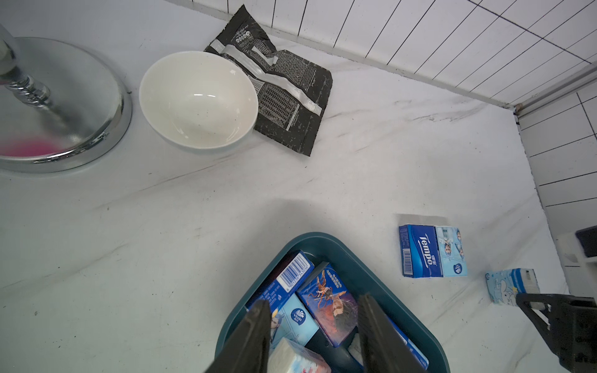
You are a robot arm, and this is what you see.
The light blue packet at (x=506, y=285) is at a depth of 13 inches.
Compared with the fingertips, the dark blue packet at (x=420, y=250) sits off to the side by 7 inches right.
Relative to the fingertips, the closer of the black-and-silver pouch at (x=284, y=87) and the dark teal storage box at (x=323, y=240) is the dark teal storage box.
The white bowl at (x=197, y=100) lies roughly 11 inches from the fingertips.
